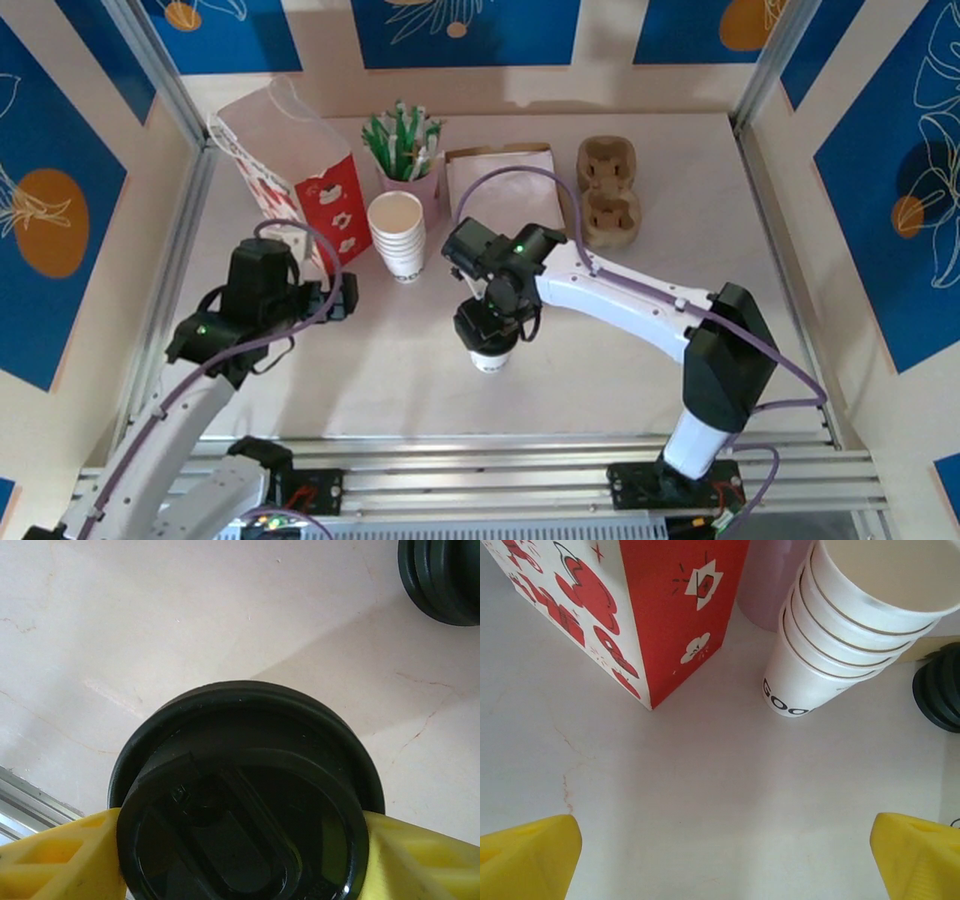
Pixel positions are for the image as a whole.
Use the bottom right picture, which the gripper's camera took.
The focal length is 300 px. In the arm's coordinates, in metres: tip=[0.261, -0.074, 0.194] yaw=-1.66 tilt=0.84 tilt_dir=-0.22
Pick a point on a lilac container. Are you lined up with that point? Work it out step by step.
Lilac container: at (768, 581)
Where the gripper would land if lowered straight down: (697, 834)
Error right in the picture ~ 0.062 m
Error up in the picture ~ 0.229 m
Picture right, in the arm's axes = (cos(yaw), sin(yaw)) = (cos(-1.66), sin(-1.66)) = (-0.089, -0.996)
Picture up, in the arm's axes = (-sin(yaw), cos(yaw)) = (0.996, -0.089)
Move = error right * picture right + error up * picture up = 0.062 * (-0.089, -0.996) + 0.229 * (0.996, -0.089) = (0.223, -0.082) m
Goal = tip + move = (0.261, -0.074) + (0.223, -0.082) = (0.484, -0.156) m
Distance to move = sqrt(0.223**2 + (-0.082)**2) = 0.238 m
Lined up (within 0.02 m)? 0.238 >= 0.02, so no
